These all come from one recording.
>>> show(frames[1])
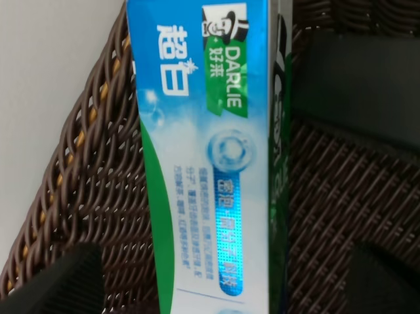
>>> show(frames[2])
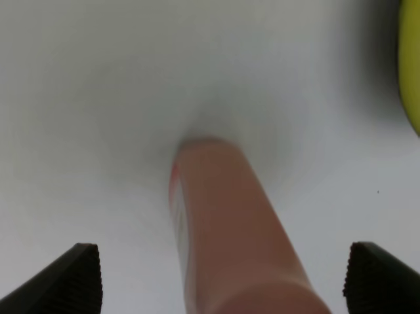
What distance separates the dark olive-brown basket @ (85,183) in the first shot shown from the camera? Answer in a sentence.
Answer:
The range from the camera to the dark olive-brown basket @ (85,183) in the first shot shown is 18.2 centimeters.
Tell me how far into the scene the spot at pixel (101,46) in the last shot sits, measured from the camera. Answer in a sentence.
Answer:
The camera sees the spot at pixel (101,46) in the last shot at a depth of 13.3 centimeters.
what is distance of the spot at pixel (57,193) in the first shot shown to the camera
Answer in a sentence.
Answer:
The depth at the spot at pixel (57,193) in the first shot shown is 17.9 centimeters.
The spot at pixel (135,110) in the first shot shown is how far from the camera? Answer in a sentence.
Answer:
The spot at pixel (135,110) in the first shot shown appears at a camera distance of 17.4 centimeters.
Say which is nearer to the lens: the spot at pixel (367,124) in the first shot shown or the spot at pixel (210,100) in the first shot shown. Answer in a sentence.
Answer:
Checking the spot at pixel (367,124) in the first shot shown against the spot at pixel (210,100) in the first shot shown, the one with less depth is the spot at pixel (210,100) in the first shot shown.
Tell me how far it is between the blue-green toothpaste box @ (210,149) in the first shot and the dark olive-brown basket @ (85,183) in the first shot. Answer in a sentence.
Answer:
Going straight from the blue-green toothpaste box @ (210,149) in the first shot to the dark olive-brown basket @ (85,183) in the first shot covers 8.5 centimeters.
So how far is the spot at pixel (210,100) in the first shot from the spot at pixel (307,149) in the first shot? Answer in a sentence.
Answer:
The actual distance between the spot at pixel (210,100) in the first shot and the spot at pixel (307,149) in the first shot is close to 11.9 centimeters.
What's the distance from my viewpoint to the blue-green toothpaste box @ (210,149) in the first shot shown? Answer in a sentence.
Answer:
The distance from the camera to the blue-green toothpaste box @ (210,149) in the first shot shown is 12.2 centimeters.
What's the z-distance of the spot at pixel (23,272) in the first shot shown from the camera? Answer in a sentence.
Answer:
The range from the camera to the spot at pixel (23,272) in the first shot shown is 19.3 centimeters.
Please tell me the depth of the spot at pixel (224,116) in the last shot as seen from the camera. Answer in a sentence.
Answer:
The camera sees the spot at pixel (224,116) in the last shot at a depth of 15.1 centimeters.
